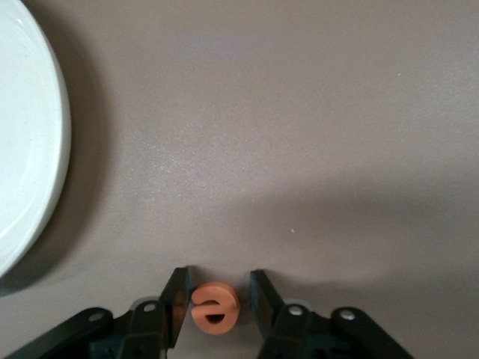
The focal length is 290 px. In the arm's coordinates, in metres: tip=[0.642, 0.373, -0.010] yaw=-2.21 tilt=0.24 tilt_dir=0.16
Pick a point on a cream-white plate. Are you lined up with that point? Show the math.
Cream-white plate: pixel (34, 99)
Where the gripper would land: (222, 286)
Error right in the image: about -0.110 m
Error up in the image: about 0.109 m
Image right, in the arm's axes = (cos(yaw), sin(yaw)) = (cos(-2.21), sin(-2.21)) = (-0.597, -0.803)
Image up, in the arm's axes = (-sin(yaw), cos(yaw)) = (0.803, -0.597)
Move = error right * image right + error up * image up = -0.110 * (-0.597, -0.803) + 0.109 * (0.803, -0.597) = (0.153, 0.023) m
Target = tip + move = (0.642, 0.373) + (0.153, 0.023) = (0.795, 0.396) m
Distance to move = sqrt(0.153^2 + 0.023^2) = 0.155 m
Lined up (within 0.02 m)? 0.155 >= 0.02, so no
